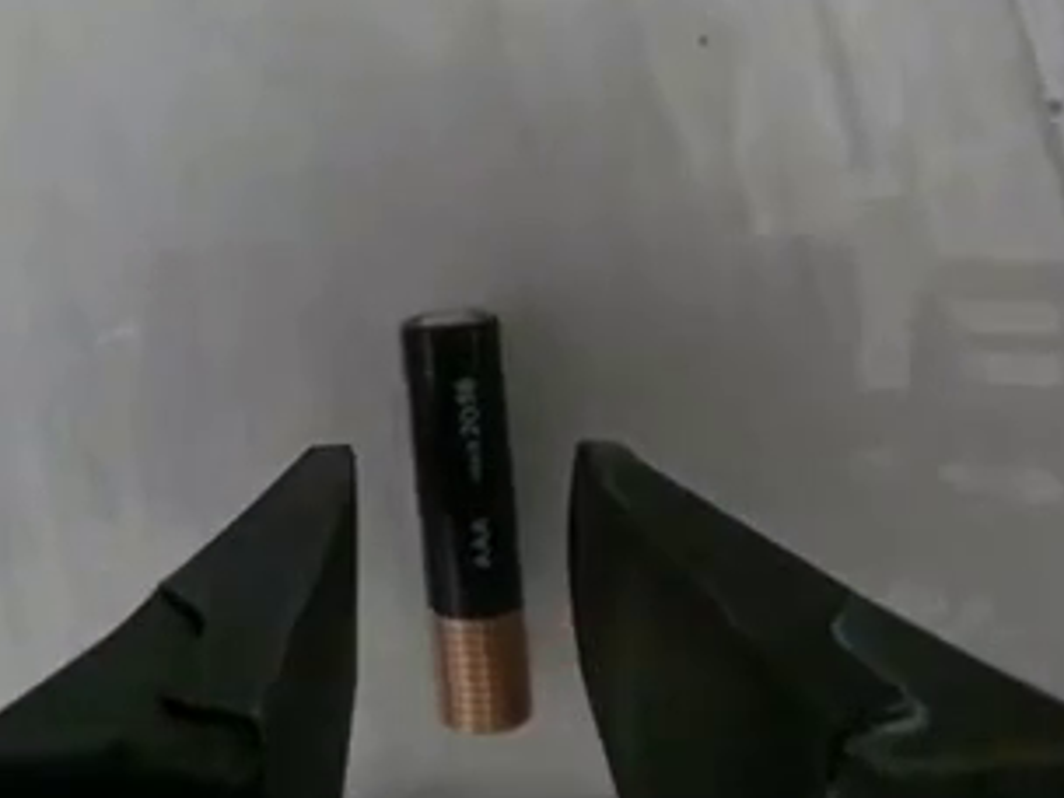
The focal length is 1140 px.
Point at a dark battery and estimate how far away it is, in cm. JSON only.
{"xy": [453, 341], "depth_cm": 11.0}
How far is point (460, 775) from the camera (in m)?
0.13
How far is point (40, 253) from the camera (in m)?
0.13
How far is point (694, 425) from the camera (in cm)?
11.8
